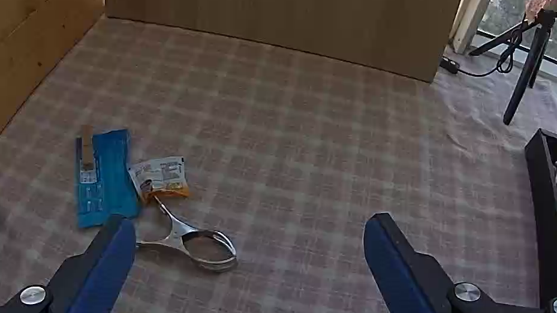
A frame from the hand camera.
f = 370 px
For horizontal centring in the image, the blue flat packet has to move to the right.
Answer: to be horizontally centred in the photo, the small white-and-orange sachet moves right.
